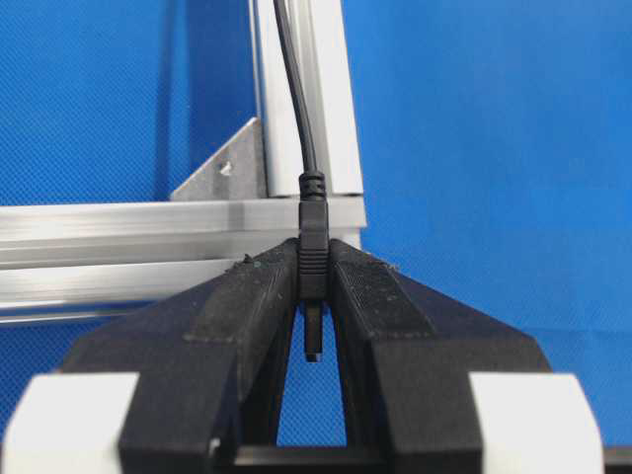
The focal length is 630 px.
Report the depth value at the spot at (126,94). Answer: 225 millimetres
Which of the spot at (537,177) and the spot at (567,401) is the camera farther from? Answer: the spot at (537,177)
What's the camera depth reading for the spot at (553,129)? Answer: 258 millimetres
I'm trying to tell which is farther from the camera, the spot at (569,56) or the spot at (114,421). Answer: the spot at (569,56)
